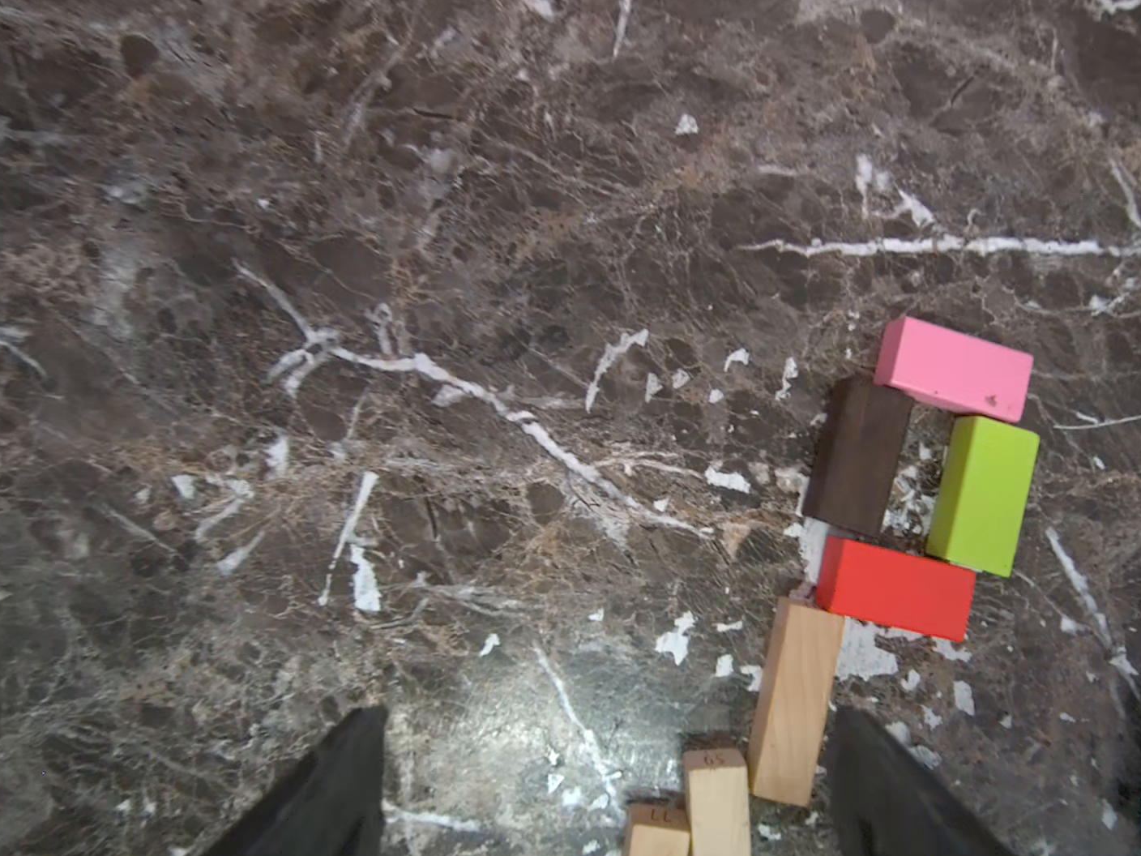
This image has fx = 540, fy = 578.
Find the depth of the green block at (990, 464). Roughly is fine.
24 cm

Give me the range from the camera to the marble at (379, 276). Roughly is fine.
24 cm

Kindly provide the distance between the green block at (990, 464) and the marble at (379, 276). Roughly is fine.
28 cm

